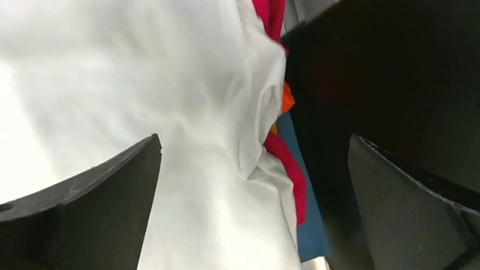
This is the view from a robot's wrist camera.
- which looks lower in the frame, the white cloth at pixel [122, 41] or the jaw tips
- In the frame, the jaw tips appear lower than the white cloth at pixel [122, 41].
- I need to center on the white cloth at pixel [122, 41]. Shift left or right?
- That's left.
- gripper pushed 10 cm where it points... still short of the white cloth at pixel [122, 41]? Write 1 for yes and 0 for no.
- 0
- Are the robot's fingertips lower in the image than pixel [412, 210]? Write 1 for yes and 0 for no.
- 0.
